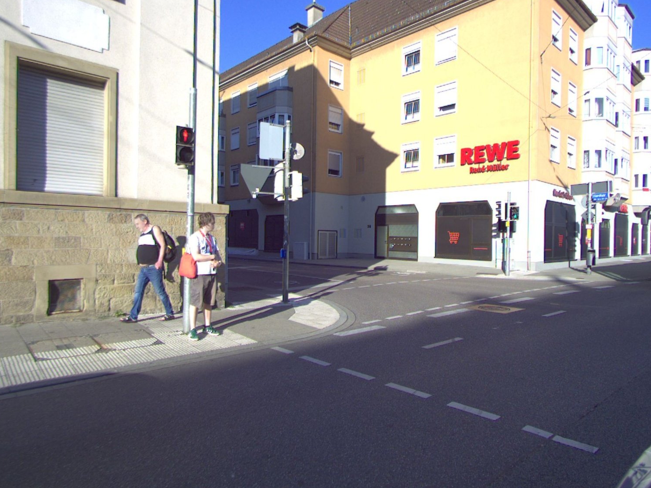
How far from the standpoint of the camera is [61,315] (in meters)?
6.68

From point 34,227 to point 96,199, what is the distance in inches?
38.4

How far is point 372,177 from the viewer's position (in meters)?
27.2

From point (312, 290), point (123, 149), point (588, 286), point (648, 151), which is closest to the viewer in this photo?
point (123, 149)

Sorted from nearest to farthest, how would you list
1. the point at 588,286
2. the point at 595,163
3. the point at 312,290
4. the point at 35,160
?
the point at 35,160, the point at 312,290, the point at 588,286, the point at 595,163

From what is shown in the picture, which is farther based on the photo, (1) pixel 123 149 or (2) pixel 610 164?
(2) pixel 610 164

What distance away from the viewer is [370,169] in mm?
27310

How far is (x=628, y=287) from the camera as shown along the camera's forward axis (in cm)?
1359

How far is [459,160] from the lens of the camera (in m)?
22.9

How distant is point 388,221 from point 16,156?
2163 centimetres

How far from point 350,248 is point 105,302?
22.2m

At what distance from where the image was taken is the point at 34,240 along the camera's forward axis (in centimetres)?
640

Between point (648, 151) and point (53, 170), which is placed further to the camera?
point (648, 151)

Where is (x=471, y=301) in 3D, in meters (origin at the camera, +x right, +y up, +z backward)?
(3.42, -1.30, -10.28)

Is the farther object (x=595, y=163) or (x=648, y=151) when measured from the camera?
(x=648, y=151)

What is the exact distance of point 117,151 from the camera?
24.0 ft

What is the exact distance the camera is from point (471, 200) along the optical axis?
74.1 feet

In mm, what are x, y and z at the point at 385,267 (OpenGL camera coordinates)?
(2970, -1136, -21356)

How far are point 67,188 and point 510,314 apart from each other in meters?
8.32

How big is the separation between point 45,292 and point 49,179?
1741mm

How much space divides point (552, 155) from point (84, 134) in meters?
20.8

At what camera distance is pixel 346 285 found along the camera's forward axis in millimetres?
13370

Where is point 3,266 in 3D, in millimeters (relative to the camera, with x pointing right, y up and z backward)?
(-4692, -311, -6145)
